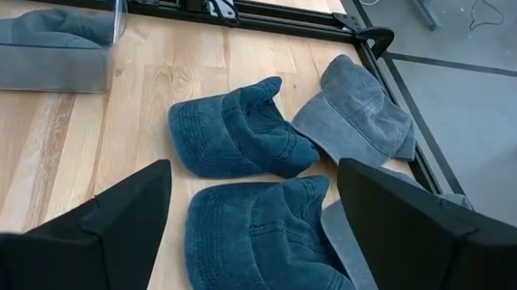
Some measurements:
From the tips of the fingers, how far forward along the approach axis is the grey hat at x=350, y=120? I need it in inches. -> 14.0 in.
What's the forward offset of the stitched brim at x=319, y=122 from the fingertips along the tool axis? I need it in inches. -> 13.9 in.
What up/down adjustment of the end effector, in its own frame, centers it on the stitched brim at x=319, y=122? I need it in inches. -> Down: 4.8 in.
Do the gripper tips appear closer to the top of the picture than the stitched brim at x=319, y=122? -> No.
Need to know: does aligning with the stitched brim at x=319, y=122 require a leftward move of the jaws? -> No.
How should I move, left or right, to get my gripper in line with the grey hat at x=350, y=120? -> Right.
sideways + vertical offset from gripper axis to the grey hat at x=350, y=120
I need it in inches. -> Right: 7.3 in, down: 4.8 in.
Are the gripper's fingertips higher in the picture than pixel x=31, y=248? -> Yes.
